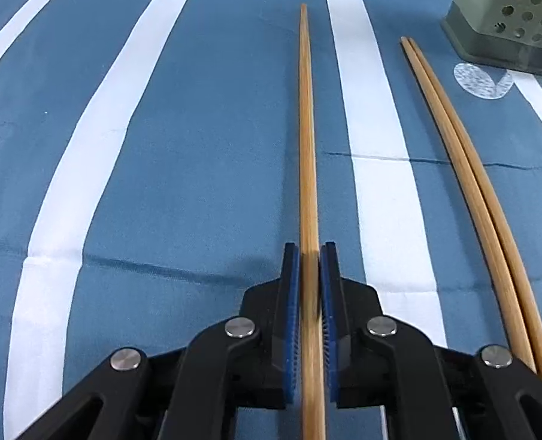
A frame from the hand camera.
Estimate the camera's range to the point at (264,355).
Approximately 8 centimeters
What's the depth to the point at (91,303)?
Approximately 12 centimeters
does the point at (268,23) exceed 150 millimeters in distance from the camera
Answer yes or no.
Yes
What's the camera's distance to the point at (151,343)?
Approximately 11 centimeters
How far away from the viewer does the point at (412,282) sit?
Approximately 13 centimeters
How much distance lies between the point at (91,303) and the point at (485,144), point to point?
Approximately 20 centimeters
